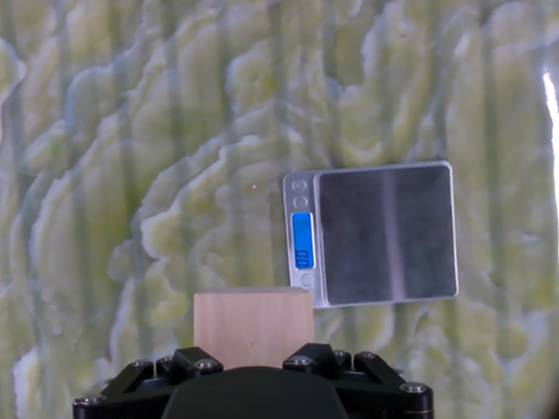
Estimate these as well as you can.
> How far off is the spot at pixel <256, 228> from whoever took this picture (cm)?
42.0
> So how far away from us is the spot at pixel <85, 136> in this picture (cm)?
40.9
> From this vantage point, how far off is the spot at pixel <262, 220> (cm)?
42.0
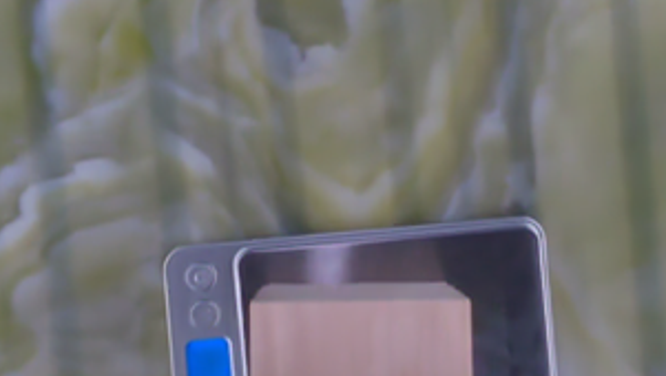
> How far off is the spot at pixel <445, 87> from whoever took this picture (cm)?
34.0
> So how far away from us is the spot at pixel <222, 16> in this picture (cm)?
34.0
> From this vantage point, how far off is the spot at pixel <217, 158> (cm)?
34.3
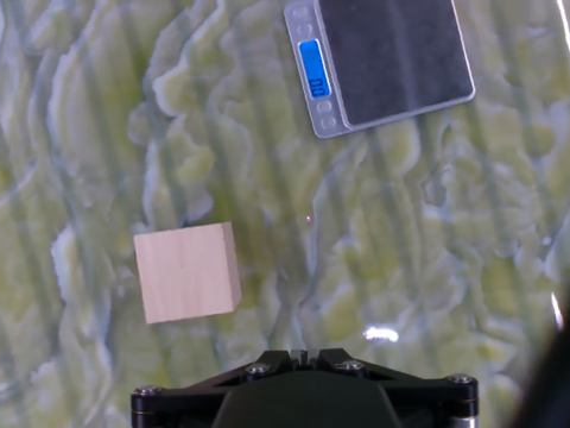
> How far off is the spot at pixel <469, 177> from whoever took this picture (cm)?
42.0
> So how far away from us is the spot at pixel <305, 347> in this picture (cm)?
42.3
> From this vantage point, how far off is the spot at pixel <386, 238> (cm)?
42.2
